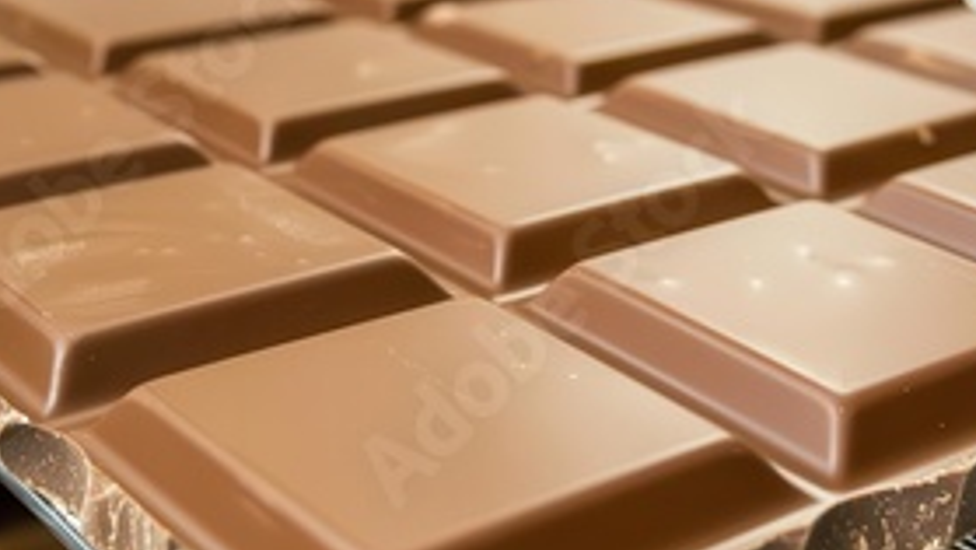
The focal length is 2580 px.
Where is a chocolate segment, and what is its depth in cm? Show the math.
Location: (425, 478)
Edge pixels: (96, 464), (795, 499)
Size in pixels = √((795 - 96)² + (499 - 464)²) = 700 px
Physical size ≈ 4.0 cm
Distance = focal length × physical size / size in pixels = 2580 × 4.0 / 700 = 14.7 cm
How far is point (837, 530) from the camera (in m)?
0.151
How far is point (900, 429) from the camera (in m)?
0.157
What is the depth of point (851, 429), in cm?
15.4
